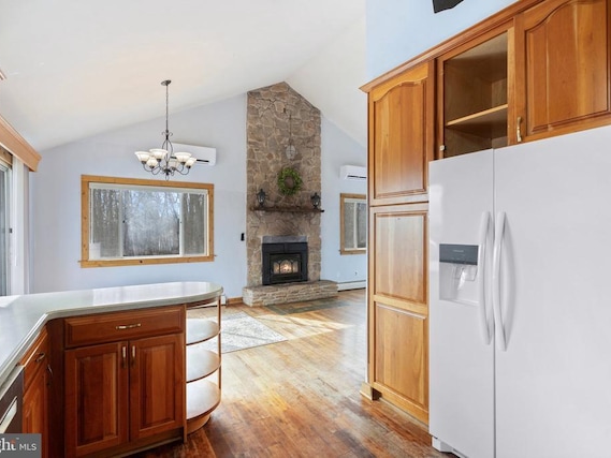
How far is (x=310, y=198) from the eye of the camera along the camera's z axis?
707cm

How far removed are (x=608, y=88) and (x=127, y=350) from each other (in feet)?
8.74

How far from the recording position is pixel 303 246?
22.8 feet

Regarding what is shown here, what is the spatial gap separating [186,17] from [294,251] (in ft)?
15.4

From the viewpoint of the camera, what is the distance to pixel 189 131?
5896 millimetres

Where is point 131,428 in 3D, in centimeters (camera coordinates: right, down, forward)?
(-99, 114, 201)

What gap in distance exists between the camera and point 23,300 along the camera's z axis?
2096 millimetres

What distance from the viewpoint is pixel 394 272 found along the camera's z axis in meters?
2.52

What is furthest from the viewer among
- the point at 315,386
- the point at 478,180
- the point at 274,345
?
the point at 274,345

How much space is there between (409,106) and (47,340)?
2.55 m

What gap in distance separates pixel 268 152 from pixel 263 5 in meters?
3.62

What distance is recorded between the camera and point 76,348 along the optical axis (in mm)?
1874

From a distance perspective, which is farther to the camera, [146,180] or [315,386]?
[146,180]

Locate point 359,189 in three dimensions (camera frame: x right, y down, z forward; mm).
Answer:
(1209, -891, 7827)

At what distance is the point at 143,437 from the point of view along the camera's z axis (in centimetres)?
204

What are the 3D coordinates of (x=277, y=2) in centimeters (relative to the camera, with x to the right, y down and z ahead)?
(-25, -201, 310)

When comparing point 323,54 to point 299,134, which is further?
point 299,134

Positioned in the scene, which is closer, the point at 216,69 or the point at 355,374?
the point at 355,374

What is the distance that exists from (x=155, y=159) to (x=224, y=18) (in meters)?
2.14

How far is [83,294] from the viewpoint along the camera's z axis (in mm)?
2225

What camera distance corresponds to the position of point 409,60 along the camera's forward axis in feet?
7.79

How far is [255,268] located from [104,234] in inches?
97.6

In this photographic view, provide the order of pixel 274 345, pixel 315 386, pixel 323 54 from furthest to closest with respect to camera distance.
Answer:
pixel 323 54 > pixel 274 345 > pixel 315 386
